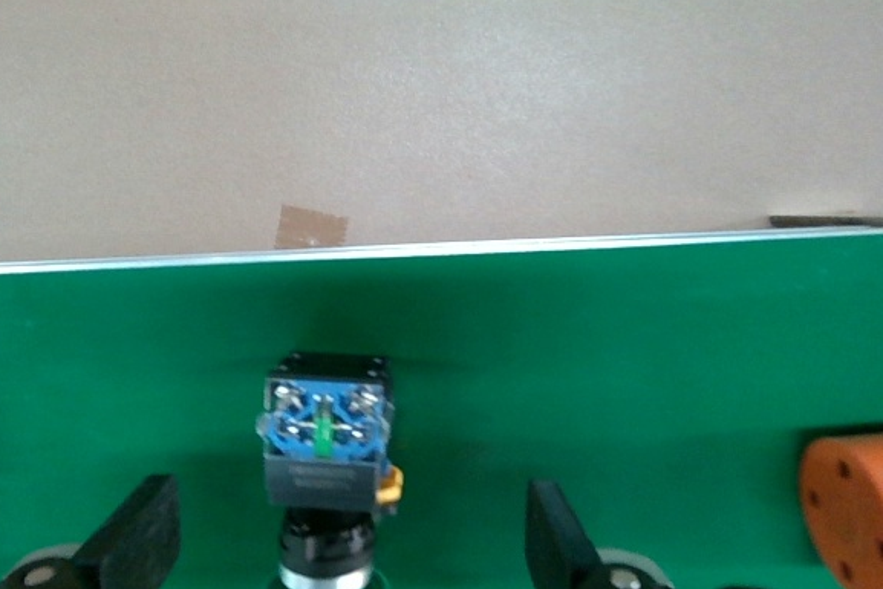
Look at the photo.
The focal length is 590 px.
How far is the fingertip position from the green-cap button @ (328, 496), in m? 0.01 meters.
